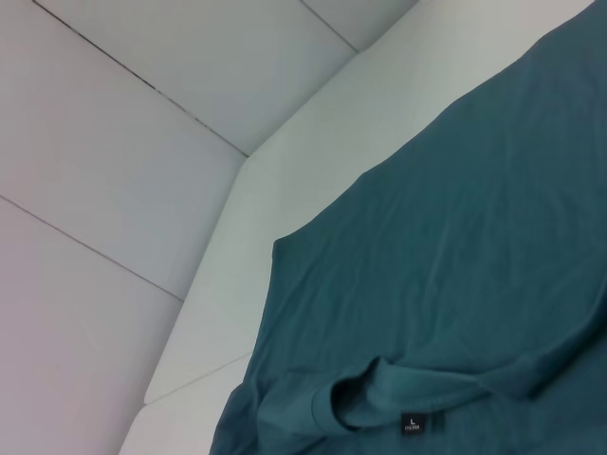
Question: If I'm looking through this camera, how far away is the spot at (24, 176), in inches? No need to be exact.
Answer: 37 inches

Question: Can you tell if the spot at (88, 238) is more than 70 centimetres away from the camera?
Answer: yes

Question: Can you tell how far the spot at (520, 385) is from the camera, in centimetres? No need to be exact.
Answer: 32 centimetres

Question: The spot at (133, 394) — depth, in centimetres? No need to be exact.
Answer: 92 centimetres

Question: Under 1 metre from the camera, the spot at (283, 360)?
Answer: yes

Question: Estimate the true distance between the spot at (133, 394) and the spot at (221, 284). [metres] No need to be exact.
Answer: 0.23 metres

